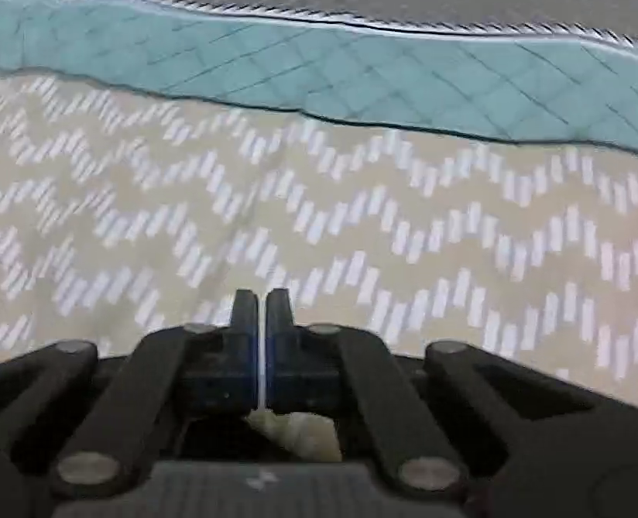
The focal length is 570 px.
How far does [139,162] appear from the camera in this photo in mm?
242

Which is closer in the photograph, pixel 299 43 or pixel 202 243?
pixel 202 243

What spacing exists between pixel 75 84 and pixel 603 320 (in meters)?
0.273

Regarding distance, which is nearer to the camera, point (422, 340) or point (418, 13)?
point (422, 340)

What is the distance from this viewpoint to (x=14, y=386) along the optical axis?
75 mm

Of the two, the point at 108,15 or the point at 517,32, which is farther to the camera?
the point at 108,15

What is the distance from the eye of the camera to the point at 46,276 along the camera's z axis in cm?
20.8

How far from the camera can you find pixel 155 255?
0.212 metres

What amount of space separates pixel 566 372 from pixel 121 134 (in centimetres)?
21.2

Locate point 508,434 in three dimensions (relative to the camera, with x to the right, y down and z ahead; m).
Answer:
(0.024, 0.022, 0.068)

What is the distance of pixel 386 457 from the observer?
0.064 metres

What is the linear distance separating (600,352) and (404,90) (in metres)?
0.148

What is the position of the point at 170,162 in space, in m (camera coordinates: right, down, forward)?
(-0.064, -0.041, 0.242)

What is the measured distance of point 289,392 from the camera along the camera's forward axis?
96 mm

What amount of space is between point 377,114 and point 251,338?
0.164 m

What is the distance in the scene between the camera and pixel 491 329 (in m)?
0.179

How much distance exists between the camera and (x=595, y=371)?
0.532ft
